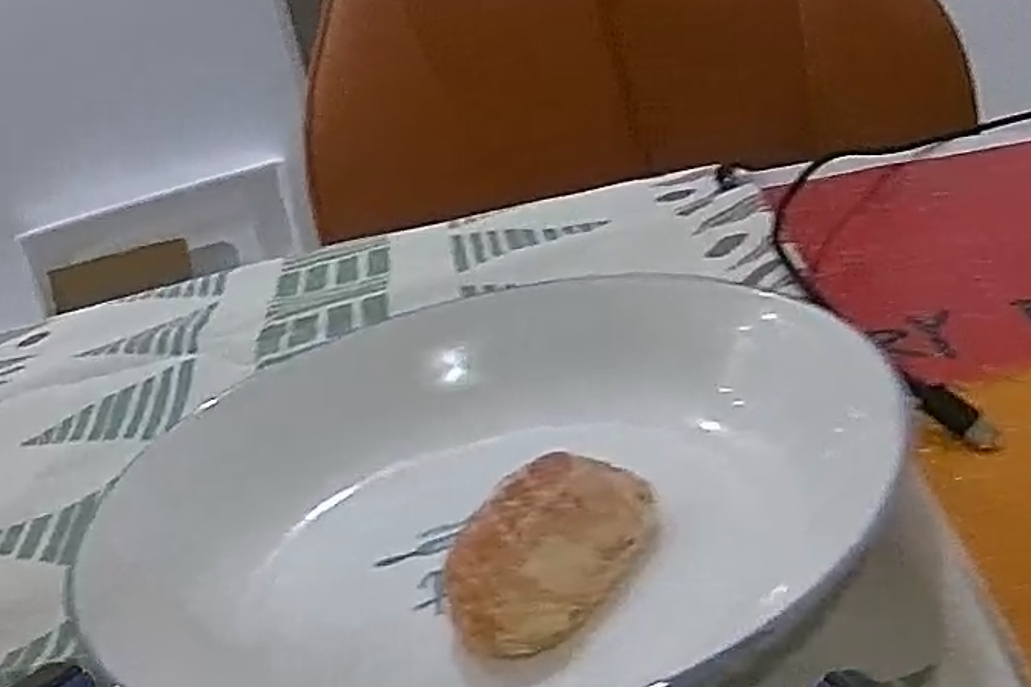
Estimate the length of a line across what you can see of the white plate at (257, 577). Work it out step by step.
Real size ≈ 18.7 cm
Edge pixels: (79, 637), (909, 429)
Size in pixels = √((909 − 79)² + (637 − 429)²) = 856 px
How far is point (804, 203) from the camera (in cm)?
49.3
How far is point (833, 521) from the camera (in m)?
0.227
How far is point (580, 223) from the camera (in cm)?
52.0
